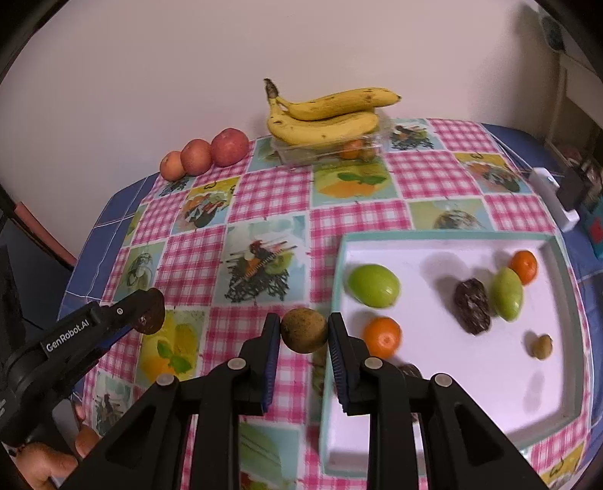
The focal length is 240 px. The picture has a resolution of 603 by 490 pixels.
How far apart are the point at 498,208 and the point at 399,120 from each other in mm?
271

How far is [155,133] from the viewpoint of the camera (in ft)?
1.52

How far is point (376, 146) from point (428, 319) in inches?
9.66

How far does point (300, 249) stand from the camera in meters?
0.28

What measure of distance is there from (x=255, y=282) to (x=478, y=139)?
47.8 cm

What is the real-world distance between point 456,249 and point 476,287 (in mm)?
68

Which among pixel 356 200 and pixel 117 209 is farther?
pixel 117 209

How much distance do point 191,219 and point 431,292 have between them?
367 mm

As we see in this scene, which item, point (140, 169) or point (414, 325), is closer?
point (414, 325)

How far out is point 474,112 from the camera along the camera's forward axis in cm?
35.0

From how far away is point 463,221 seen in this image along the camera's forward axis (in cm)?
23.9

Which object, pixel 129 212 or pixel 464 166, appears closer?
pixel 464 166

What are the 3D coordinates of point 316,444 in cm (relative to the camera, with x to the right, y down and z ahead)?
(1.4, 17.9, 15.4)

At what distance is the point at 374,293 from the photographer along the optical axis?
19.4cm

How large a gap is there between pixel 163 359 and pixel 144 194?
0.45 metres

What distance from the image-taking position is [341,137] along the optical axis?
305mm

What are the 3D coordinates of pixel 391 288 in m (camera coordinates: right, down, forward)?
(0.078, 0.037, 0.191)

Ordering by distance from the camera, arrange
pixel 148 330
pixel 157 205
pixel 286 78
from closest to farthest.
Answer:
pixel 148 330
pixel 286 78
pixel 157 205

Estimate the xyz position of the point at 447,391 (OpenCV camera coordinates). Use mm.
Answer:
(49, 48, 55)

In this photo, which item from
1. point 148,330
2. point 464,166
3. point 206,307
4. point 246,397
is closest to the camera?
point 246,397

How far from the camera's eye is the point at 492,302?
0.562 feet

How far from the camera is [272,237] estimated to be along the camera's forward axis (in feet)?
0.98

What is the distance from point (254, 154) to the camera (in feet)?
1.46
